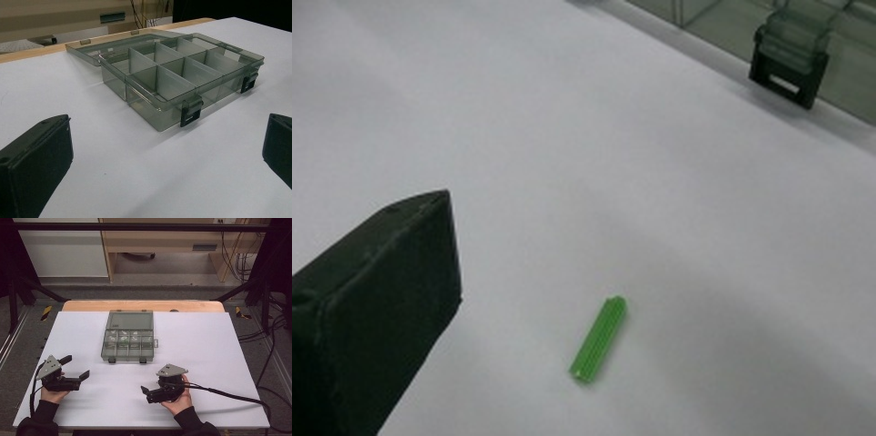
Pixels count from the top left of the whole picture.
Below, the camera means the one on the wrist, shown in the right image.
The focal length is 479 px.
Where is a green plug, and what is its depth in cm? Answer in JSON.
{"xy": [597, 340], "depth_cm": 13.5}
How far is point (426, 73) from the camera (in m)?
0.216
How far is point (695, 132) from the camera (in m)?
0.180
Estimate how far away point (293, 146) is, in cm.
19.8
